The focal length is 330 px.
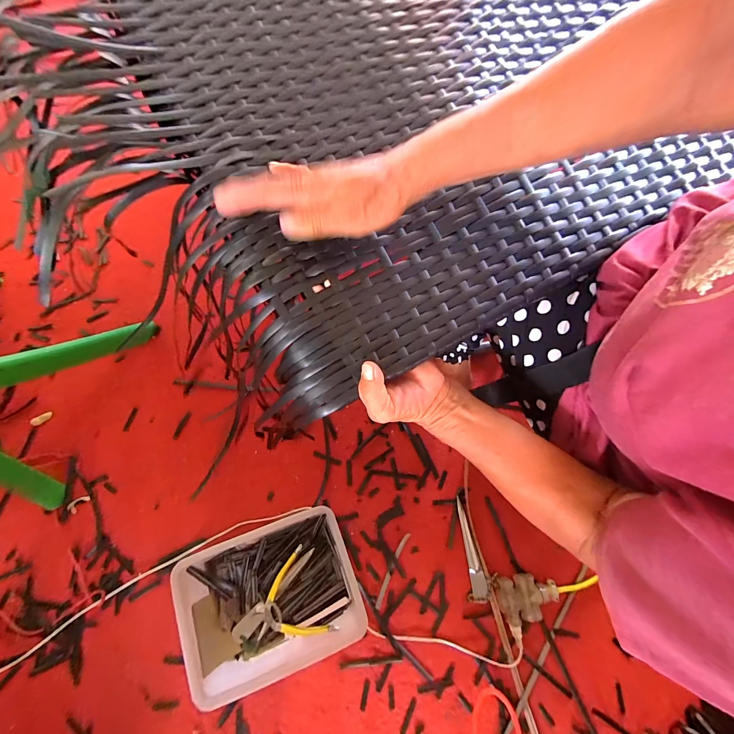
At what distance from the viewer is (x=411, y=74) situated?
332mm

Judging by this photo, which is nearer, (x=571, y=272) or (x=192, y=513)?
(x=571, y=272)

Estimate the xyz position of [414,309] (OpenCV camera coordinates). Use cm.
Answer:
(4.5, -5.4, 30.6)

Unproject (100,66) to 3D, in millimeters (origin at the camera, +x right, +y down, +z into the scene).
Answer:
(-254, -287, 312)

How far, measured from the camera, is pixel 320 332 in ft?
0.96

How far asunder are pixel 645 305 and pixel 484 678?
0.69 metres

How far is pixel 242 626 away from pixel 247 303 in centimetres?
55.2

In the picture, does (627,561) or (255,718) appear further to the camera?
(255,718)

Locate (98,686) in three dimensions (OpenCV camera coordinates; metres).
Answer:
(-0.448, 0.532, 0.544)

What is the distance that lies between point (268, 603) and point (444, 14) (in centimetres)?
83.6

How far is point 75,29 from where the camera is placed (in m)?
0.31

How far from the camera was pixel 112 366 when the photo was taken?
0.69m

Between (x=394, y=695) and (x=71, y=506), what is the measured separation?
66.2 centimetres

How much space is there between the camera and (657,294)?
240 mm

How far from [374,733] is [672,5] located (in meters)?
0.94

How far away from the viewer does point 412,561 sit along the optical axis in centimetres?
60.7

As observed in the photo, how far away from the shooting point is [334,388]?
289 mm

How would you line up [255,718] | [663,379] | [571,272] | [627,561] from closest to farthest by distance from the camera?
1. [663,379]
2. [627,561]
3. [571,272]
4. [255,718]

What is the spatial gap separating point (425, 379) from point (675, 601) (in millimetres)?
215

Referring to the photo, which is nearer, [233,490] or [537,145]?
[537,145]

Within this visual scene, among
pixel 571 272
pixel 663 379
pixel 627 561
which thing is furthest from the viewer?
pixel 571 272

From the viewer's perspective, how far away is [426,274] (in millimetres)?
311

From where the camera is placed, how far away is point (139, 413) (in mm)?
671
